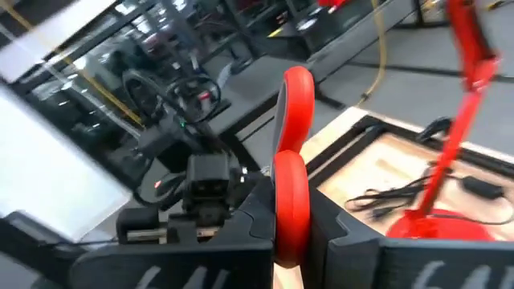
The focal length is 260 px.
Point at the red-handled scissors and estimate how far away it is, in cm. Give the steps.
Pixel: (291, 172)
Edge pixels: (288, 266), (295, 67)
Apparent size = √((295 − 288)² + (266 − 67)²) = 199 px
Physical size ≈ 7.1 cm
Distance = focal length × physical size ÷ apparent size = 260 × 7.1 ÷ 199 = 9.3 cm
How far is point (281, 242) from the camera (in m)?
0.083
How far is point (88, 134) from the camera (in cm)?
315.6
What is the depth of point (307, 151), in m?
0.760
